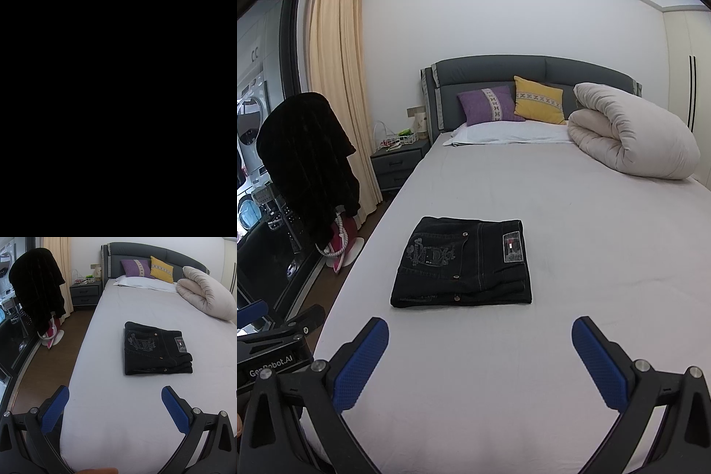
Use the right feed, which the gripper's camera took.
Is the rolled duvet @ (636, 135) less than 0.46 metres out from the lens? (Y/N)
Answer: N
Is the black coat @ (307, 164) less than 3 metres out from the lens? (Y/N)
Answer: Y
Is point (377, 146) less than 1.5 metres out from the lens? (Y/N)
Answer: N
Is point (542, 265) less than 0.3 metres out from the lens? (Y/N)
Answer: N
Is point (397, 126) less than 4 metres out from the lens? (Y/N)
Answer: Y
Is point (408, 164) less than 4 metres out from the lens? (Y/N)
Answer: Y
